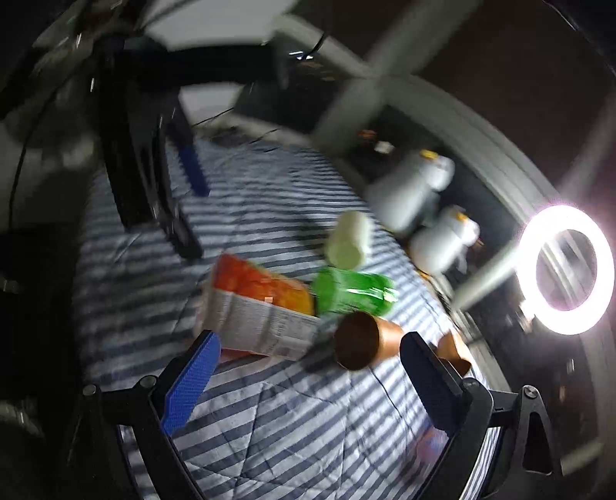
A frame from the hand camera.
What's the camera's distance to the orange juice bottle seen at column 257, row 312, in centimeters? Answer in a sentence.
The z-distance from the camera to the orange juice bottle seen at column 257, row 312 is 18.2 cm.
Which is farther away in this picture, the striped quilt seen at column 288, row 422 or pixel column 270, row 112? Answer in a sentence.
Between the striped quilt seen at column 288, row 422 and pixel column 270, row 112, the more distant from the lens is pixel column 270, row 112.
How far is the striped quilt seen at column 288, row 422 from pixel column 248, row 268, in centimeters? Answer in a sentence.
Going straight from the striped quilt seen at column 288, row 422 to pixel column 248, row 268 covers 15.8 cm.
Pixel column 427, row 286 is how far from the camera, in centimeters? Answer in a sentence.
The z-distance from the camera to pixel column 427, row 286 is 59.2 cm.
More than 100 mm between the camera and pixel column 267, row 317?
yes
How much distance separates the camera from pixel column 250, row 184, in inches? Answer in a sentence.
The range from the camera to pixel column 250, row 184 is 17.1 in.
